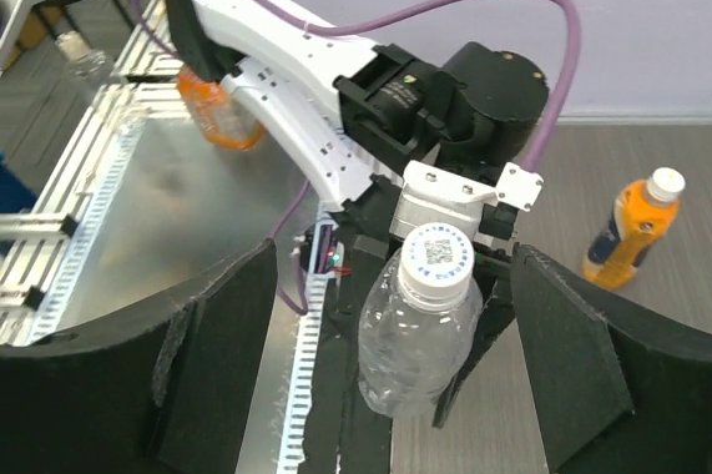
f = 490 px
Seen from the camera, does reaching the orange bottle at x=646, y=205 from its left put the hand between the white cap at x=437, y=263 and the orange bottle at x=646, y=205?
yes

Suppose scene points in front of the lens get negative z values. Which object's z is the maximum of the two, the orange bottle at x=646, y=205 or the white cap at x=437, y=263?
the white cap

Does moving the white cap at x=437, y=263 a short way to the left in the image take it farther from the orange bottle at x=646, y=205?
yes

